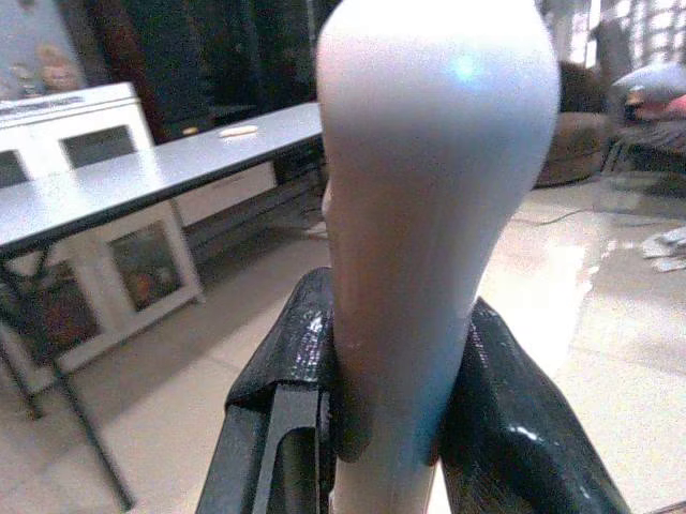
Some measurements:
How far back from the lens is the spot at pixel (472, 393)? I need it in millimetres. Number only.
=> 63
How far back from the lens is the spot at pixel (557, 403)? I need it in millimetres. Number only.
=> 61
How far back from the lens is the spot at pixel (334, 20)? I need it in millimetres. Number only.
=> 62
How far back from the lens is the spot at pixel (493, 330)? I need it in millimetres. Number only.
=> 70
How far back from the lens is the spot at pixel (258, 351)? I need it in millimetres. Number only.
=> 70
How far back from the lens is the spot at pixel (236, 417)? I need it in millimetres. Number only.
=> 63
